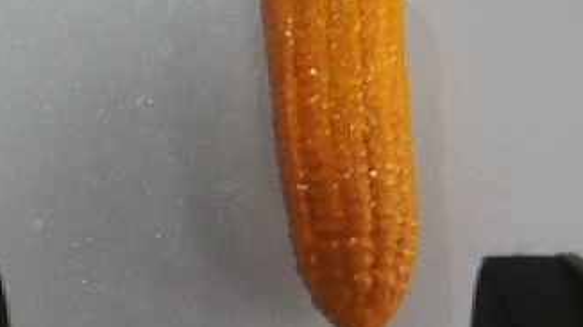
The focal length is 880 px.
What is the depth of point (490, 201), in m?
0.290
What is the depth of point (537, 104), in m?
0.298
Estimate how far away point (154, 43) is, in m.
0.320
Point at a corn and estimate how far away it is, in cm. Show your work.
Position in the image: (342, 136)
Opposite edges: (274, 123), (409, 116)
Span in the image = √((409 - 274)² + (123 - 116)²) = 135 px
Physical span ≈ 4.1 cm
Distance from the camera = focal length · physical span / span in the image = 880 · 4.1 / 135 = 26.7 cm
